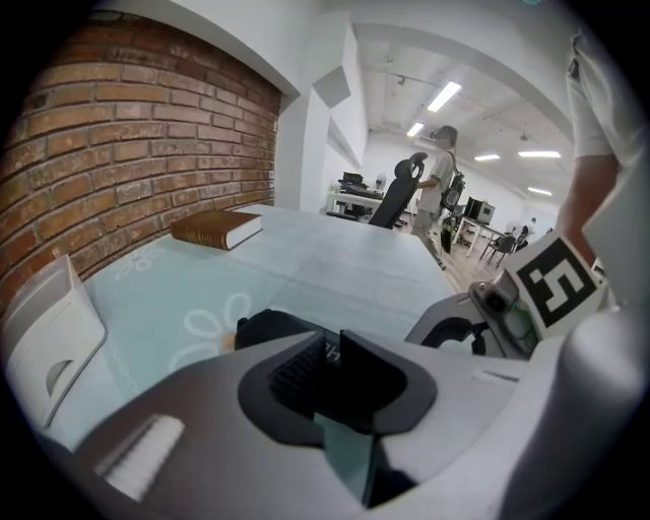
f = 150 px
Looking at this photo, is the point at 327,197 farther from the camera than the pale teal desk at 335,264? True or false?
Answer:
True
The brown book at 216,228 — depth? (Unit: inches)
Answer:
12.3 in
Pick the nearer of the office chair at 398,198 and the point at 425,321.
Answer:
The point at 425,321
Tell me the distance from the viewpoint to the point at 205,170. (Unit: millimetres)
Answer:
468 mm
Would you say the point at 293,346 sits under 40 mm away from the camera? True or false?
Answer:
False
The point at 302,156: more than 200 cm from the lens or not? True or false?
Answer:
False
